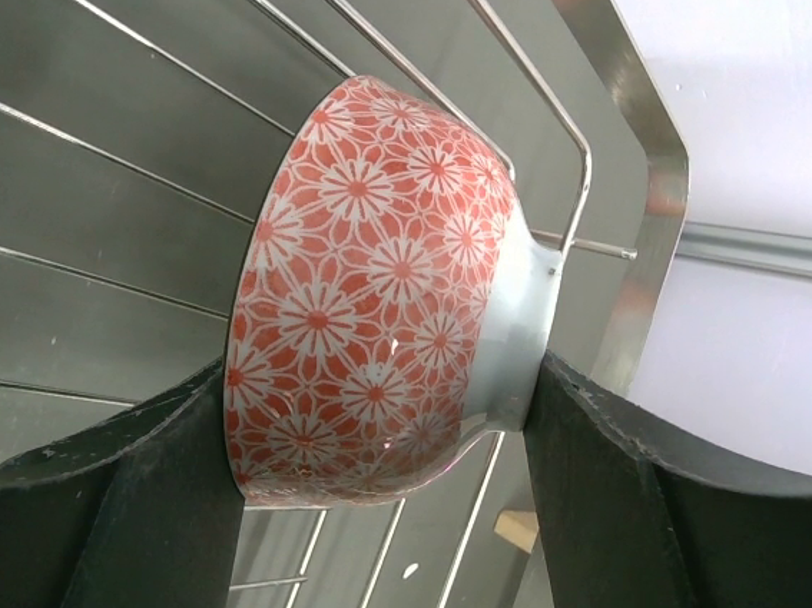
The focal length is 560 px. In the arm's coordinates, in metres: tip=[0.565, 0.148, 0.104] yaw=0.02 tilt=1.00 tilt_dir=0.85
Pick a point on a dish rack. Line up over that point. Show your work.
Dish rack: at (9, 231)
Where the gripper would land: (240, 300)
Gap right in the image ≈ -0.067 m
Gap up in the image ≈ 0.030 m
Image right, in the arm's axes = (cos(yaw), sin(yaw)) = (cos(0.02), sin(0.02)) = (1.000, 0.020)
Image up, in the arm's axes = (-sin(yaw), cos(yaw)) = (-0.020, 1.000)
Move = gap right · image right + gap up · image up = -0.067 · (1.000, 0.020) + 0.030 · (-0.020, 1.000) = (-0.068, 0.029) m
Goal = tip + move = (0.565, 0.148) + (-0.068, 0.029) = (0.497, 0.177) m
Distance to move = √((-0.068)² + 0.029²) = 0.074 m
Lined up before the move (within 0.02 m)? 0.074 ≥ 0.02, so no
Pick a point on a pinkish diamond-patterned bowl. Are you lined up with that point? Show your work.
Pinkish diamond-patterned bowl: at (397, 295)
Where the gripper would land: (240, 300)
Gap right in the image ≈ -0.031 m (measured parallel to the ground, though from here the point appears right of the landing spot)
Gap up in the image ≈ 0.026 m
Image right, in the arm's axes = (cos(yaw), sin(yaw)) = (cos(0.02), sin(0.02)) = (1.000, 0.020)
Image up, in the arm's axes = (-sin(yaw), cos(yaw)) = (-0.020, 1.000)
Move = gap right · image right + gap up · image up = -0.031 · (1.000, 0.020) + 0.026 · (-0.020, 1.000) = (-0.032, 0.025) m
Goal = tip + move = (0.565, 0.148) + (-0.032, 0.025) = (0.533, 0.173) m
Distance to move = √((-0.032)² + 0.025²) = 0.041 m
Lined up (within 0.02 m)? 0.041 ≥ 0.02, so no
